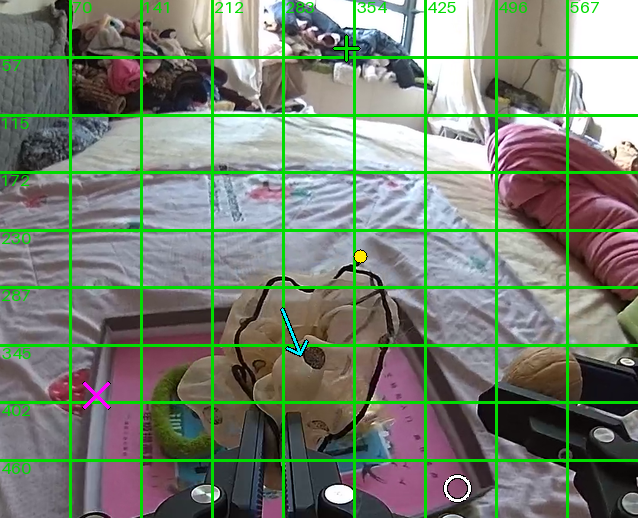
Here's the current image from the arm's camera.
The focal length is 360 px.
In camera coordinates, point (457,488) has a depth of 23.8 cm.
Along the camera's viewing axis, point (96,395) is 24.2 cm out.
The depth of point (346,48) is 243.3 cm.
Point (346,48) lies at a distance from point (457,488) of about 282.9 cm.
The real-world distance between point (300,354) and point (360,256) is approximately 36.9 cm.
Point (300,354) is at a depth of 12.3 cm.
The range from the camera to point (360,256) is 48.5 cm.
